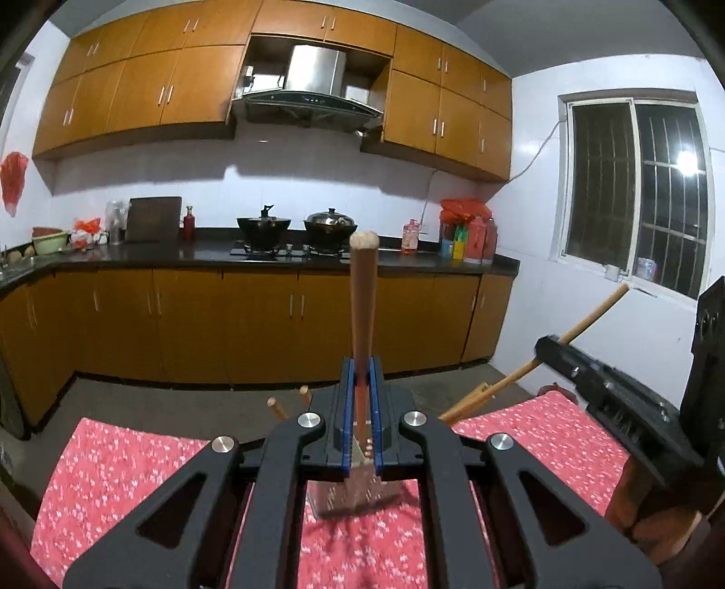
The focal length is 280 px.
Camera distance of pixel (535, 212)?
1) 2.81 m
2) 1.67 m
2
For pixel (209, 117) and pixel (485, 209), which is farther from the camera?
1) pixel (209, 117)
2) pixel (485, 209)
2
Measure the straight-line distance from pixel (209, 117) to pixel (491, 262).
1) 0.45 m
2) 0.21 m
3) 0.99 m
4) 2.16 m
4
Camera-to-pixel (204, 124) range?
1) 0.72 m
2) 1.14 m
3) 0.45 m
2
